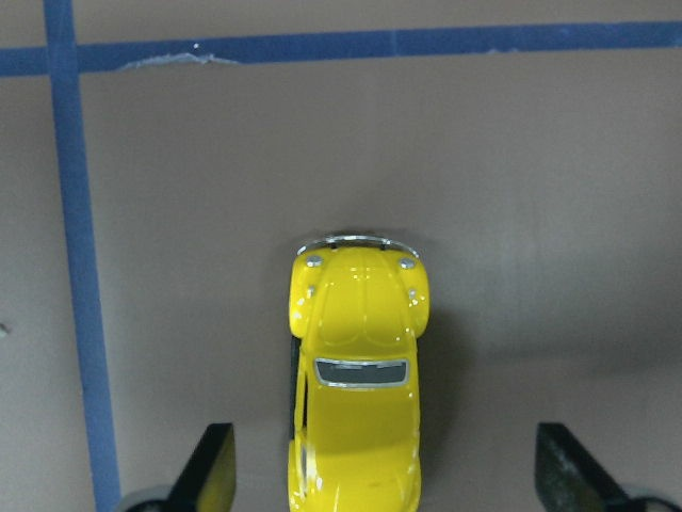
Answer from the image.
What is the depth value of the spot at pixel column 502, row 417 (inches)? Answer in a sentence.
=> The depth is 7.3 in.
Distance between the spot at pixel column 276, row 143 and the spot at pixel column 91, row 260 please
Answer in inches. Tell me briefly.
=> Roughly 3.1 in.
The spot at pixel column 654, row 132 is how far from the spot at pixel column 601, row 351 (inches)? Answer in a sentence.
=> It comes to 3.3 in.
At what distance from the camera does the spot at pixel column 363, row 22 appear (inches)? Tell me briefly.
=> About 6.8 in.
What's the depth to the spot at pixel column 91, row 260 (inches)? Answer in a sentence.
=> I'd estimate 6.9 in.
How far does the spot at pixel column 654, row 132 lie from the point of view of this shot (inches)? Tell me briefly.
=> Depth: 7.1 in.
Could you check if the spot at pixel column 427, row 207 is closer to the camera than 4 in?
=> no
